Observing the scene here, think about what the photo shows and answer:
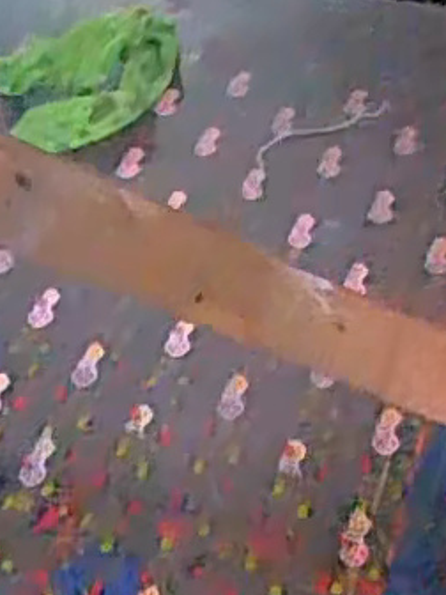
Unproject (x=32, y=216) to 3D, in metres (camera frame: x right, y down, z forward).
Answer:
(-0.053, -0.023, 0.297)

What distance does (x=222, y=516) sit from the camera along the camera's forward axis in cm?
59.6

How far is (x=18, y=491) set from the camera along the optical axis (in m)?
0.629

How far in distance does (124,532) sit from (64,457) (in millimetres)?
67

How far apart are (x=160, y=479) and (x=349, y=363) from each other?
30.4cm

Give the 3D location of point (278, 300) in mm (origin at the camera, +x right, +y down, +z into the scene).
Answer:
(18, 1, 325)

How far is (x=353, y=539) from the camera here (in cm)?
57.8

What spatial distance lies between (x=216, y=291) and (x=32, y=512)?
34.2 cm

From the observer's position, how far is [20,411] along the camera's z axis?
26.08 inches

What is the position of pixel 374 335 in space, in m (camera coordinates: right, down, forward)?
(0.051, 0.013, 0.337)

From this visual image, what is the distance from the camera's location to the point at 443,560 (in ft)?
1.822

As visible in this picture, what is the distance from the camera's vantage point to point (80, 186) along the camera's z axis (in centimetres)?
29.7

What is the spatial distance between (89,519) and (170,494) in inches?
1.97

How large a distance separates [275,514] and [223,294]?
306mm

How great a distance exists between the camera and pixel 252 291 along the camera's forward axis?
1.056ft

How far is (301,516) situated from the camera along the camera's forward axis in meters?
0.592

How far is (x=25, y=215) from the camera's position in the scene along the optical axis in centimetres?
29.6
